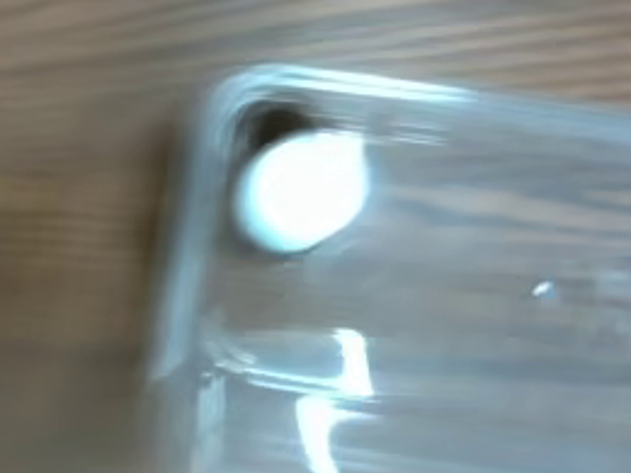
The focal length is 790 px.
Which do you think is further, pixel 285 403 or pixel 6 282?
pixel 285 403

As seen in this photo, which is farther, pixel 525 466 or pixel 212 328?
pixel 525 466

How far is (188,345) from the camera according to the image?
1.082ft

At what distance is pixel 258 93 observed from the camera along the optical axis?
0.324 metres

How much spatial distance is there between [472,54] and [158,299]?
6.27 inches

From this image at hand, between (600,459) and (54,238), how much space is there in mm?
256

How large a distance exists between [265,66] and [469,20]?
8.2cm

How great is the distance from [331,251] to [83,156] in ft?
0.358

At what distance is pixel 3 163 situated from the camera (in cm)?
30.9

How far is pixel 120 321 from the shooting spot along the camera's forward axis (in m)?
0.324

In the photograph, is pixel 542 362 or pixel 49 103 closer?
pixel 49 103

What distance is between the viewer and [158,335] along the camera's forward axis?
0.327 meters

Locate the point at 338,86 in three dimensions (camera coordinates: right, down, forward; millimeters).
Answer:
(8, -59, 329)

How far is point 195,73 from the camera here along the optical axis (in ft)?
1.045

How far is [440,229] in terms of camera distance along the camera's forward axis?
0.342 m

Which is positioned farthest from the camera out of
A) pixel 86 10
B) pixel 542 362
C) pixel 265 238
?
pixel 542 362

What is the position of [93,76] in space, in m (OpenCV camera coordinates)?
(-0.089, -0.064, 0.312)

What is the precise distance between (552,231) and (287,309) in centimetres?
11.3

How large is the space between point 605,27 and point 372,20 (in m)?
0.092

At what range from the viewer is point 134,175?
12.56 inches

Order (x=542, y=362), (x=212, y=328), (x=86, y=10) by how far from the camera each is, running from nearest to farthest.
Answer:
(x=86, y=10) → (x=212, y=328) → (x=542, y=362)

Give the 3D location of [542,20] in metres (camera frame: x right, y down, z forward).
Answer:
(0.087, -0.084, 0.339)

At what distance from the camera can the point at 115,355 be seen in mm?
325
